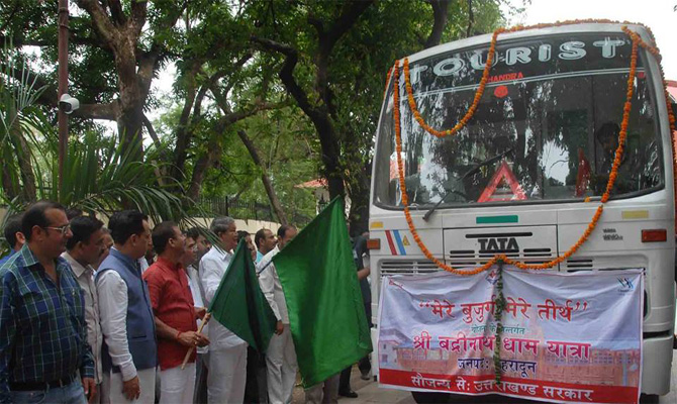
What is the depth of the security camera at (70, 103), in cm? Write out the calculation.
Edge pixels: (63, 93), (74, 111)
Physical span: about 23.8 cm
Apparent span = sqrt((74 - 63)^2 + (111 - 93)^2) = 21 px
Focal length: about 740 px
Depth = focal length * physical span / apparent span = 740 * 23.8 / 21 = 838.7 cm
